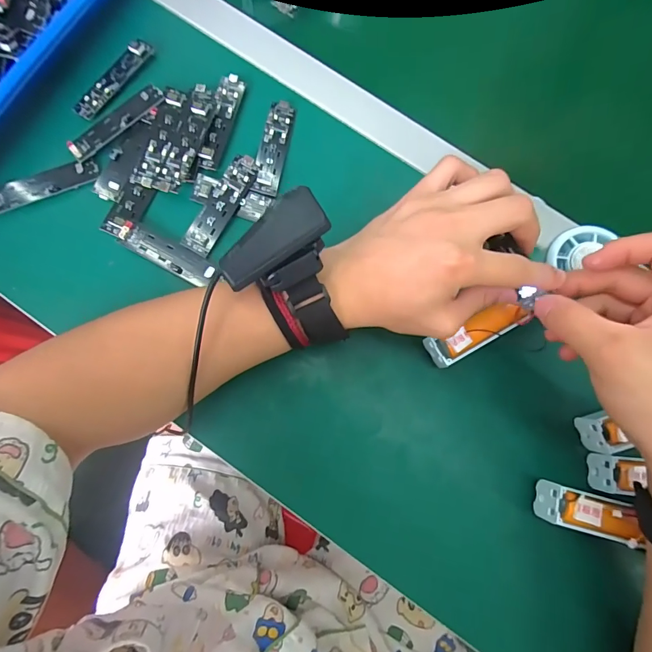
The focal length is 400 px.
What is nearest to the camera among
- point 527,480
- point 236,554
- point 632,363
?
point 632,363

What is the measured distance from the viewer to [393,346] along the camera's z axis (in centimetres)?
31.8

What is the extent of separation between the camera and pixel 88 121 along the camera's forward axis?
13.84 inches

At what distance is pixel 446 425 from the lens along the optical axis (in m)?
0.315

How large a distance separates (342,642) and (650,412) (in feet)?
1.202

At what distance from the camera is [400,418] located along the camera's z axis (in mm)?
318

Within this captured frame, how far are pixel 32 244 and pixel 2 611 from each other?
268 mm

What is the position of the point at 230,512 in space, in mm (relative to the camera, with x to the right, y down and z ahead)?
(-112, 217, 462)

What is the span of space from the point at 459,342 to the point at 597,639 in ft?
0.739

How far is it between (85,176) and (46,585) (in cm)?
30.4

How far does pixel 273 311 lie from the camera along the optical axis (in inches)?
10.20

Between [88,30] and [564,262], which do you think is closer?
[564,262]

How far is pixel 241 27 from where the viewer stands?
1.242ft

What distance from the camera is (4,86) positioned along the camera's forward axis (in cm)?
33.0

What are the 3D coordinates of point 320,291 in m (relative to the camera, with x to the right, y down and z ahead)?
(-0.003, -0.023, 0.256)

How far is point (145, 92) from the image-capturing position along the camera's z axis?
347mm

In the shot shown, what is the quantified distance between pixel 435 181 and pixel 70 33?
1.174ft

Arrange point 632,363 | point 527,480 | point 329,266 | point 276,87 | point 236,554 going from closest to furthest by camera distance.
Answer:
point 632,363 < point 329,266 < point 527,480 < point 276,87 < point 236,554

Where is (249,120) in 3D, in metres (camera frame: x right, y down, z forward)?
(-0.069, -0.186, 0.356)

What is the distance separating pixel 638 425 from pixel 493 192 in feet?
0.504

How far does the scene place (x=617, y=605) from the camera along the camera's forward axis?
10.76 inches

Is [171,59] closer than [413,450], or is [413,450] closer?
[413,450]

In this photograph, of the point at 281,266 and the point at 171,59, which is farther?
the point at 171,59
